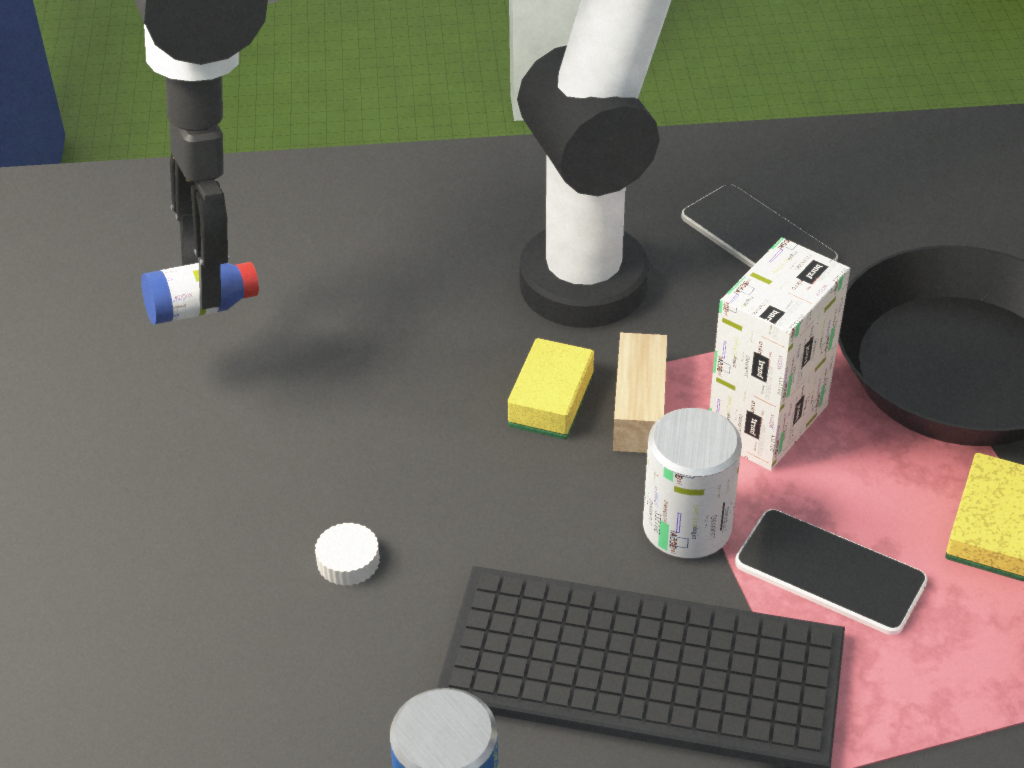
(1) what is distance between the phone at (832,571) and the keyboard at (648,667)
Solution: approximately 0.18 m
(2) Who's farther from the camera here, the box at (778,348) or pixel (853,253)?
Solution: pixel (853,253)
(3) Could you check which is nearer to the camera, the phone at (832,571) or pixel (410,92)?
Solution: the phone at (832,571)
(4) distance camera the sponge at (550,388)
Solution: approximately 1.53 m
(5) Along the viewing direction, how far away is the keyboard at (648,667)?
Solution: approximately 1.34 m
